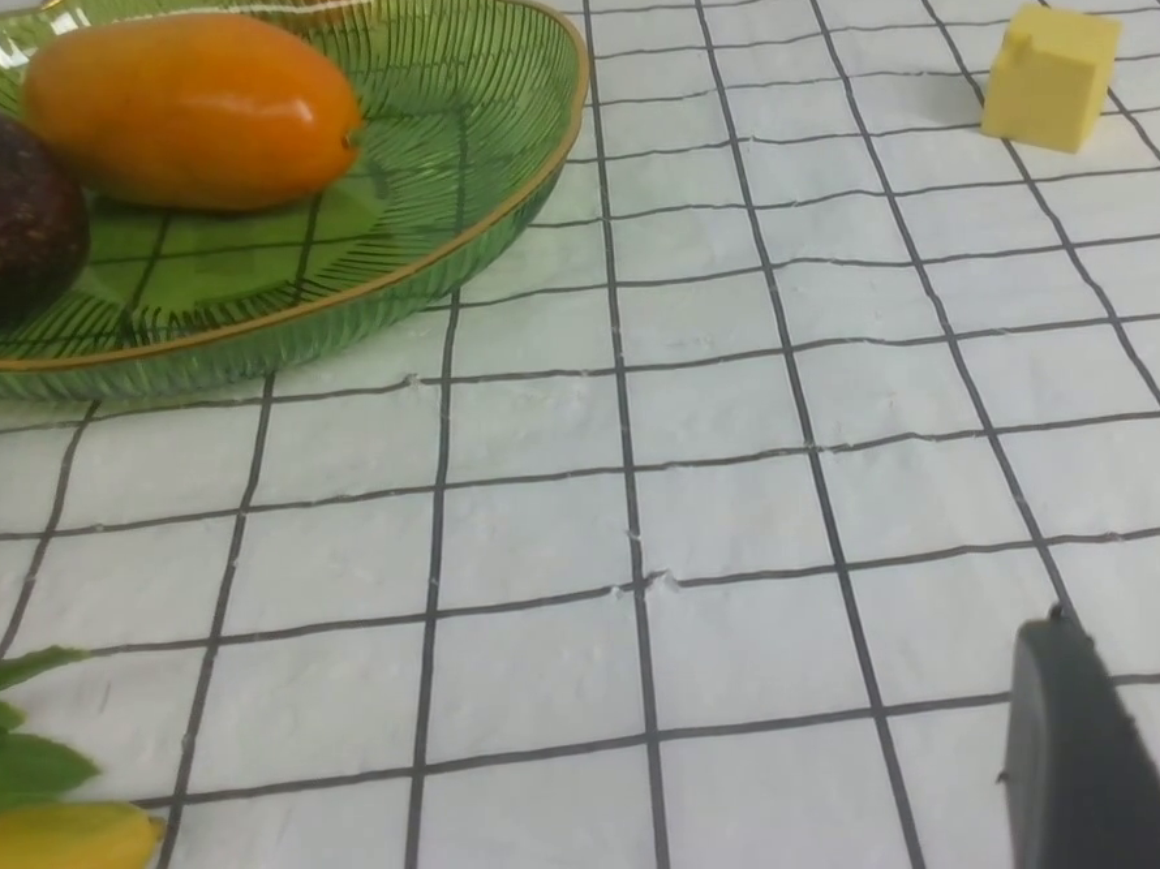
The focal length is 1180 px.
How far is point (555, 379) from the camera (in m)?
0.327
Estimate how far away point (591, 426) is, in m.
0.313
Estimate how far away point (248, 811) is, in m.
0.234
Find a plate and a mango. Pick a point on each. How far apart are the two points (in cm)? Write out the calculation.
Plate: at (213, 300), depth ≈ 35.8 cm
Mango: at (190, 108), depth ≈ 35.5 cm
Difference in the image plane ≈ 5.7 cm
Depth difference = 35.8 - 35.5 = 0.3 cm
Total distance = sqrt(difference in the image plane^2 + depth difference^2) = sqrt(5.7^2 + 0.3^2) = 5.7 cm
